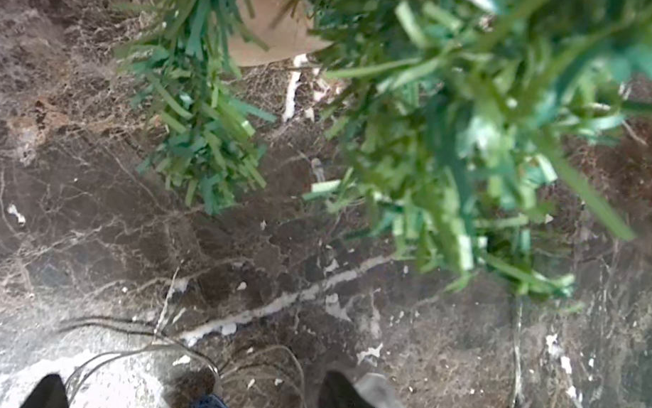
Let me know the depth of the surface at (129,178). 20.7 centimeters.
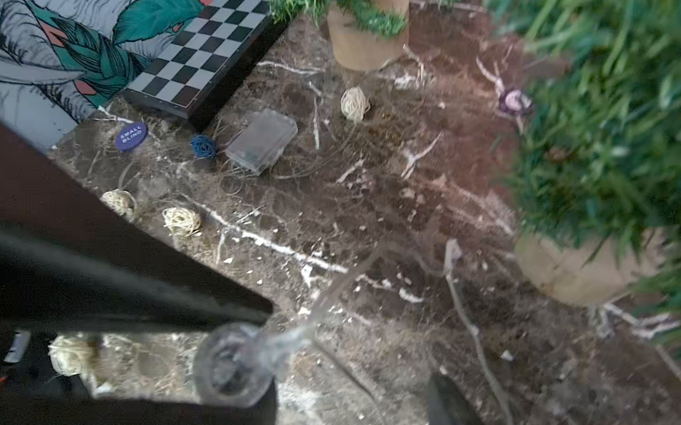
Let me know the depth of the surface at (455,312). 26.8 centimeters.
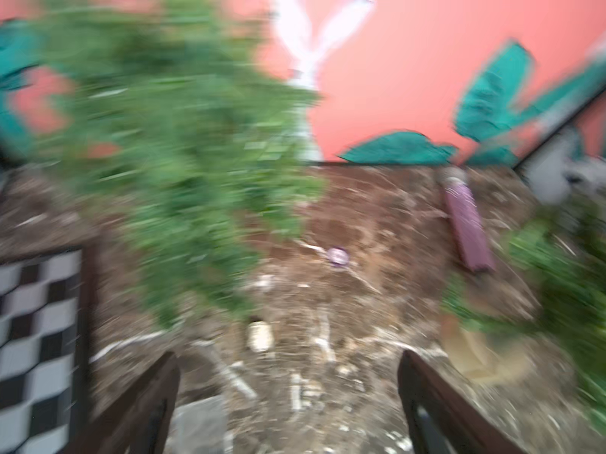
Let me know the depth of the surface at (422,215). 56.0 centimeters.
